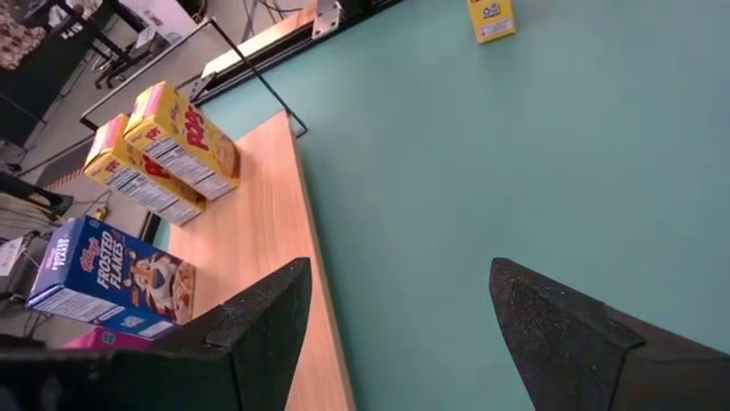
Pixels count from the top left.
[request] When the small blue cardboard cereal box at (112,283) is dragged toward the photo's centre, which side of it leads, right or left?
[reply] right
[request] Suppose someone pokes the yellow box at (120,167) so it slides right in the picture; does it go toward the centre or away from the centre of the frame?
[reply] toward the centre
